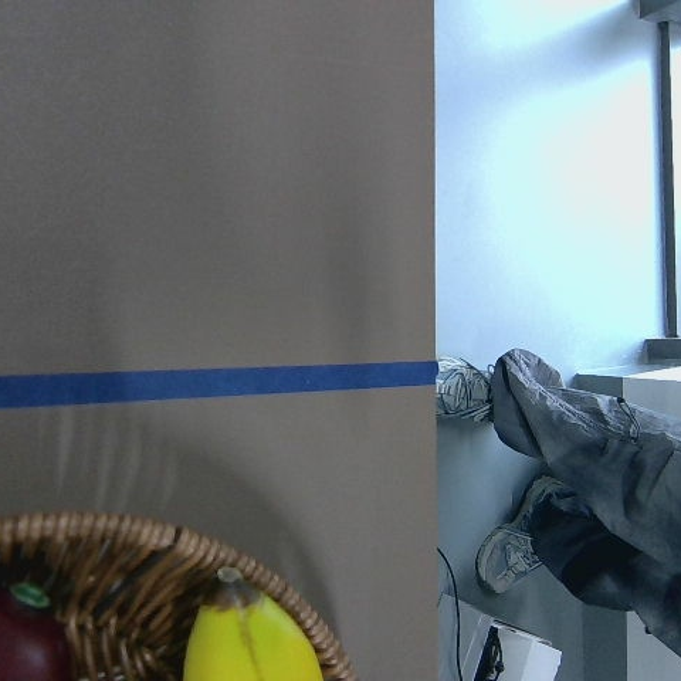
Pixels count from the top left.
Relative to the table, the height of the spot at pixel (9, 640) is 4.9 centimetres.
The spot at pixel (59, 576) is 2.6 centimetres above the table.
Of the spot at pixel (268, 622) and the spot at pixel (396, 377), the spot at pixel (268, 622) is higher.
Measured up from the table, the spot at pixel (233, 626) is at 6.0 centimetres.
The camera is 22.1 centimetres above the table.
